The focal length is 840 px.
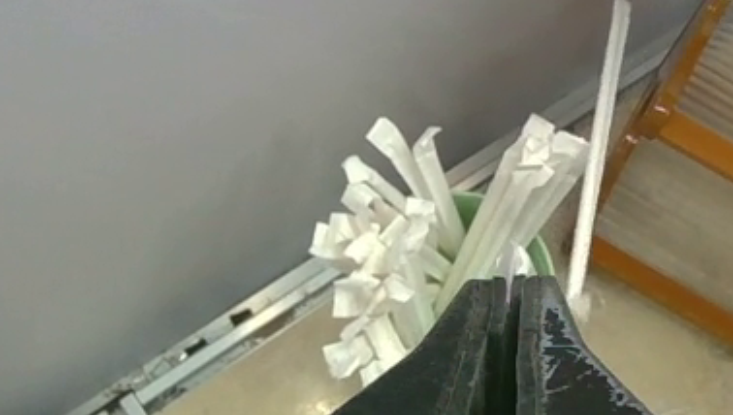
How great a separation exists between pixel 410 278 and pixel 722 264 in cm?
31.8

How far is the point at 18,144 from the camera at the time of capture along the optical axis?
1.127 ft

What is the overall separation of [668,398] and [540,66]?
258 mm

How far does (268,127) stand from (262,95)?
0.031 meters

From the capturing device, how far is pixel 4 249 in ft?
1.324

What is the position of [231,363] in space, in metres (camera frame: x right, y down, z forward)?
(-0.084, 0.102, 0.593)

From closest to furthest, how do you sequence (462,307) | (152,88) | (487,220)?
1. (462,307)
2. (152,88)
3. (487,220)

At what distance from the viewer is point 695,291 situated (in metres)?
0.600

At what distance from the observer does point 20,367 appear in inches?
20.48

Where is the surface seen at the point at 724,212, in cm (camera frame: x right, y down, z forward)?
(28.1, 0.5, 62.1)

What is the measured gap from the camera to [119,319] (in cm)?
54.2

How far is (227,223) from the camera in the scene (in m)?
0.514

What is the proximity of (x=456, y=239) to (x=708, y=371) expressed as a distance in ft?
0.829

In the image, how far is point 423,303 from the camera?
0.439m

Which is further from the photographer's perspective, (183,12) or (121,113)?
(121,113)

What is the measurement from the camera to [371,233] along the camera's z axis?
0.385 meters

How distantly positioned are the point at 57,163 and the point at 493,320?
290 millimetres

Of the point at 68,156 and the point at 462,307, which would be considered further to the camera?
the point at 68,156

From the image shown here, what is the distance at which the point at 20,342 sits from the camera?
494 mm

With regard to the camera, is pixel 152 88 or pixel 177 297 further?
pixel 177 297

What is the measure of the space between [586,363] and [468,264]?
14.26 inches

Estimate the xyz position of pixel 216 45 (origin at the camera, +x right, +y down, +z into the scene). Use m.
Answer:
(-0.059, -0.066, 0.357)

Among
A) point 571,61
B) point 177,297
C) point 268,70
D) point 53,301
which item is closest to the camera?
point 268,70
